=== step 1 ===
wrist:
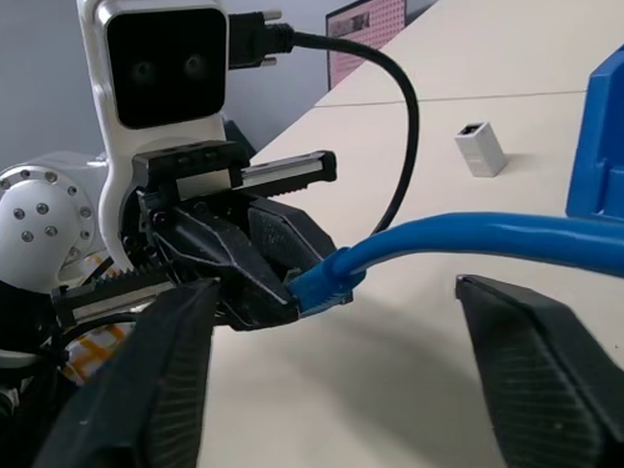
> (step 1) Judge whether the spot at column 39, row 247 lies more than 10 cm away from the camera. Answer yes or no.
yes
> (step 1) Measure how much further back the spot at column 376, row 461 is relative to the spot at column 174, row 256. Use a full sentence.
How much farther the spot at column 376, row 461 is than the spot at column 174, row 256 from the camera: 7.0 cm.
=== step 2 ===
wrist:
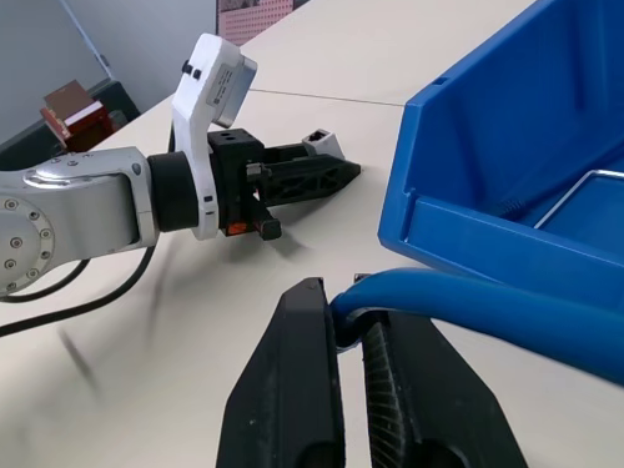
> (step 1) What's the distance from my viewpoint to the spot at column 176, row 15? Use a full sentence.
The camera's distance to the spot at column 176, row 15 comes out to 15.2 cm.
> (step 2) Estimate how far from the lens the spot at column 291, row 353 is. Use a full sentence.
Looking through the camera, the spot at column 291, row 353 is about 7.0 cm away.
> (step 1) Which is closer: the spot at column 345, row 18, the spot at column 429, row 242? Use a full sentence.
Between the spot at column 345, row 18 and the spot at column 429, row 242, the lens is nearest to the spot at column 429, row 242.
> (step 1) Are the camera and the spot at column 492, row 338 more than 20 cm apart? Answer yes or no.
no
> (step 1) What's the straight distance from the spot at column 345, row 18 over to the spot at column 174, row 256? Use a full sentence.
A straight line from the spot at column 345, row 18 to the spot at column 174, row 256 would be 108.6 cm long.
